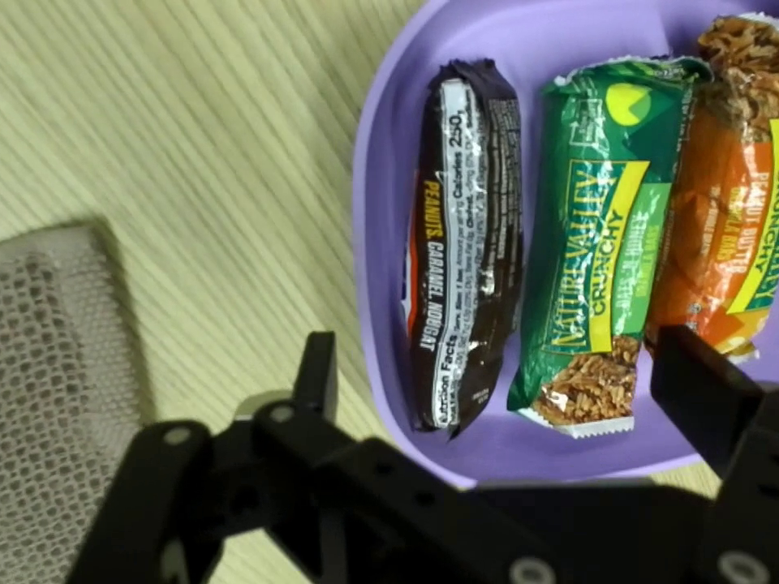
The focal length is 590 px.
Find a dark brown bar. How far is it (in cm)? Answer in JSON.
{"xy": [465, 243], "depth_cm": 18.4}
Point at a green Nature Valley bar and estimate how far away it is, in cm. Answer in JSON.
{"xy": [593, 251], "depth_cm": 19.1}
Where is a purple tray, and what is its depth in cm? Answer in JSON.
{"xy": [379, 358], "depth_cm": 19.7}
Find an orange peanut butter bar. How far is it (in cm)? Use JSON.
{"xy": [728, 195], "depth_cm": 19.2}
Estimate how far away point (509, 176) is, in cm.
17.4
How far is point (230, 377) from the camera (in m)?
0.216
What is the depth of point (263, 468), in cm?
10.8
